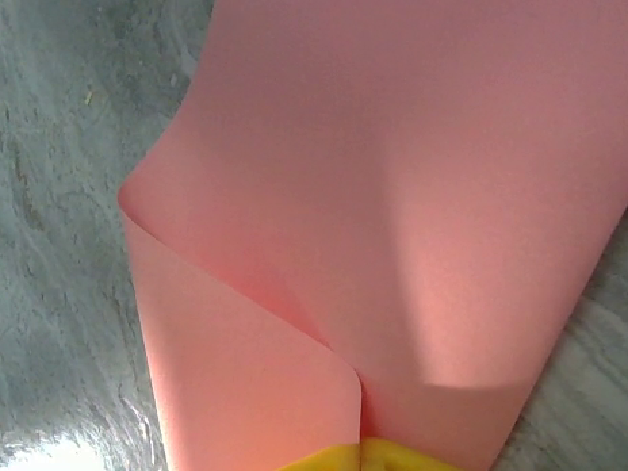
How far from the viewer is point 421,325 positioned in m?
0.086

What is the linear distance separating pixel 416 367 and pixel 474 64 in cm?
5.0

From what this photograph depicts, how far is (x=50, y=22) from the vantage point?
0.560 feet

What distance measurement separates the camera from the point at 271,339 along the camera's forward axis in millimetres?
108

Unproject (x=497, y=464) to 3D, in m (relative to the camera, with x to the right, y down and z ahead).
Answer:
(0.029, 0.036, 0.079)

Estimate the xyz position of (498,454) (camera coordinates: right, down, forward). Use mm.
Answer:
(29, 34, 79)

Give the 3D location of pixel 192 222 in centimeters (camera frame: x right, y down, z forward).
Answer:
(-2.8, -0.3, 12.4)

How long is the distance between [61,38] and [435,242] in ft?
0.453

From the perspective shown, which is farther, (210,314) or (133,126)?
(133,126)

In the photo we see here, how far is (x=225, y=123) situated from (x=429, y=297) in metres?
0.060

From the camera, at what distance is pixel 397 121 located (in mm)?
91

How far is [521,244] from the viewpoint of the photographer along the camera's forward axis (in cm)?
7.7

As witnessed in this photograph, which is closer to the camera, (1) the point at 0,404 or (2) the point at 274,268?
(2) the point at 274,268

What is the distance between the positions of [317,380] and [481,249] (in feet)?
0.135

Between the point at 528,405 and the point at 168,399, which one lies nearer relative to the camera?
the point at 528,405

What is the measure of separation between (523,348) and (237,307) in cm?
6.1

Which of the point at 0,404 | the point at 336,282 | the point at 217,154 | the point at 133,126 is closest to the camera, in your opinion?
the point at 336,282

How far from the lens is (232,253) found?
0.381 feet

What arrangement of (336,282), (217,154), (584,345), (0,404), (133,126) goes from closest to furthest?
(584,345) < (336,282) < (217,154) < (133,126) < (0,404)

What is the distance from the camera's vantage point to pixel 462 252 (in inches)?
3.24

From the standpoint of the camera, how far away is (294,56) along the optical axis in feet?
0.348

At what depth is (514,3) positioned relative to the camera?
0.078 m
